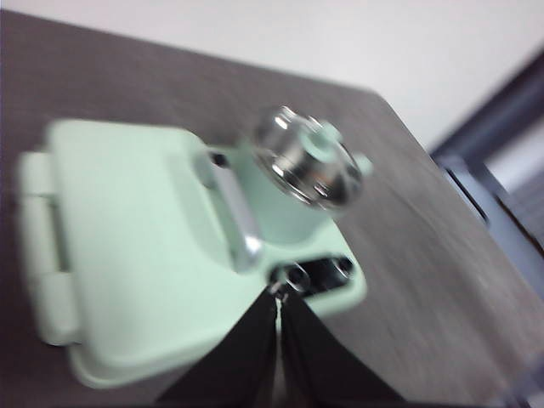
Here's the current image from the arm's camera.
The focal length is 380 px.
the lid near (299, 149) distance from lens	44.7 cm
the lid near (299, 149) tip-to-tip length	15.1 cm
